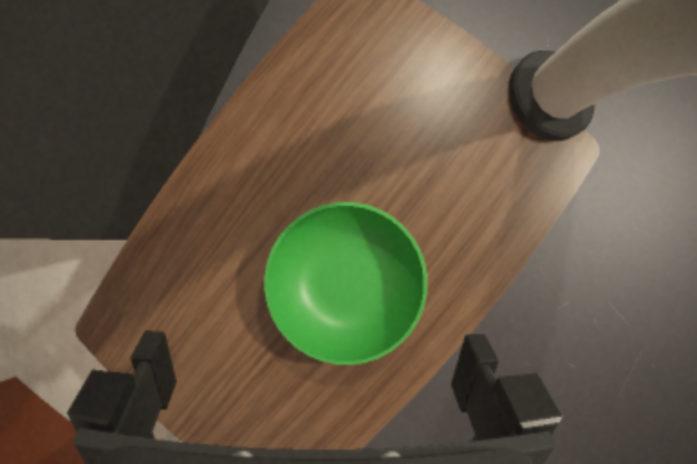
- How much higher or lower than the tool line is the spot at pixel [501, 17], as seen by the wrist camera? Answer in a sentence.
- It's 6.5 inches up.
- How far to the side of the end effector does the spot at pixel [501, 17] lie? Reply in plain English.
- 7.6 inches to the right to line up with the spot at pixel [501, 17].
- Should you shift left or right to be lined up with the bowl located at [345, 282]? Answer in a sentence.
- It's right for the bowl located at [345, 282].
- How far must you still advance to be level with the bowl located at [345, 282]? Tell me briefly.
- 8.3 inches more.
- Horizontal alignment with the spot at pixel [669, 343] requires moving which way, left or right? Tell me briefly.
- Right, that's it.
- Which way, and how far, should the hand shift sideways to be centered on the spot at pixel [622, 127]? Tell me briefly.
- 12.7 inches to the right or so.
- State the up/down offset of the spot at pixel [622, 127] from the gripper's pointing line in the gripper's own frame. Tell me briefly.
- 2.9 inches up relative to the gripper axis.
